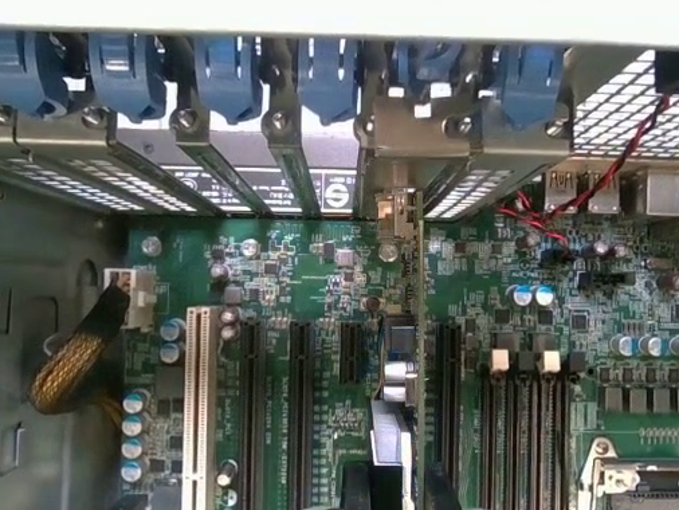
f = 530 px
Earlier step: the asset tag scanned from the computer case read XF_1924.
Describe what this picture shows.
It shows the inside of an open computer case, with a green motherboard, a card standing upright in it, blue clips along the back edge and a bundled cable on the left.
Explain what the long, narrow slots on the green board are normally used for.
They are normally used for plugging in add-on cards or memory modules.
Estimate the true distance between the spot at pixel (114, 8) and the spot seen at (389, 448). I need it in mm.
103
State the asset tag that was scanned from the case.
XF_1924
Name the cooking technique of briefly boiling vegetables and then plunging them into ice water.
Blanching
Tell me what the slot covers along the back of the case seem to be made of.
They seem to be made of metal.
